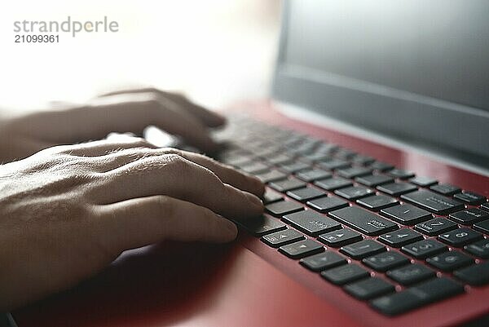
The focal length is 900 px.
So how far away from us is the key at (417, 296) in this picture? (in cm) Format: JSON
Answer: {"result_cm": 29.8}
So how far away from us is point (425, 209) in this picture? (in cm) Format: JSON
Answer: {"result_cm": 36.9}
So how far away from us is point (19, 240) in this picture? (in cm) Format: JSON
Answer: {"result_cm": 31.5}
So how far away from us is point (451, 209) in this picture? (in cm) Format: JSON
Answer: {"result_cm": 36.6}
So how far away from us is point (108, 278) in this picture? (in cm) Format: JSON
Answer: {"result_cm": 33.1}
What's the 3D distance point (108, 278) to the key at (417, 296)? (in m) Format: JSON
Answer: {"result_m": 0.112}
